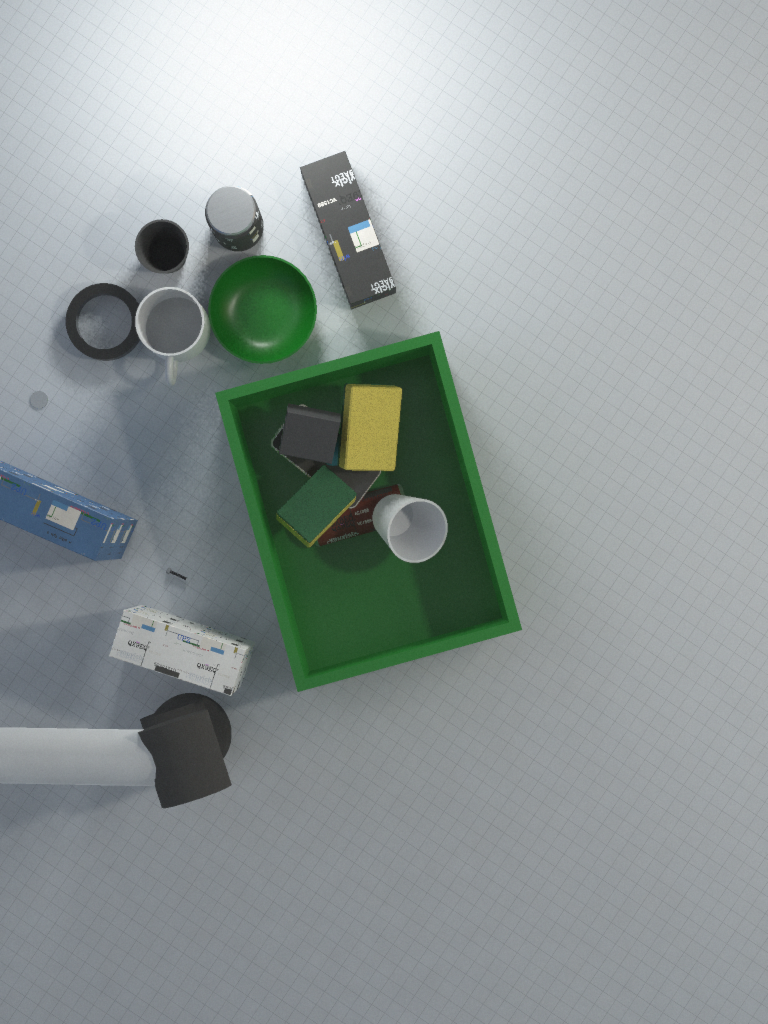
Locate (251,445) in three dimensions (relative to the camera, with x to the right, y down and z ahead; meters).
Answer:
(-0.181, -0.091, 2.986)

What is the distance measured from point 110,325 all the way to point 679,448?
2.609ft

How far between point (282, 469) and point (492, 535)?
1.105 feet

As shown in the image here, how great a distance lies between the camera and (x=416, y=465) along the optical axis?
2.986 meters

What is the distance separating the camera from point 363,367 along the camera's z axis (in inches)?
113.97

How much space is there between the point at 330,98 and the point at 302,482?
527 millimetres

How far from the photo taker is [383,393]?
9.339ft

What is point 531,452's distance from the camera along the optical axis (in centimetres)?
298.9

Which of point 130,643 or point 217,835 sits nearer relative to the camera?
point 130,643

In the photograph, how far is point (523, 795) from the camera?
298.3cm

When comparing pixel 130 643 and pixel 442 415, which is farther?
pixel 442 415

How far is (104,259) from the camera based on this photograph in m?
2.992

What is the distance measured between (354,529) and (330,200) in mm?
441

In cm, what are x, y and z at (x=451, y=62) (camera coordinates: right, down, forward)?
(9.2, -61.5, 299.5)

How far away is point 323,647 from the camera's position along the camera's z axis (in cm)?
298.3

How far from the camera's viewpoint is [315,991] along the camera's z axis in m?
2.980
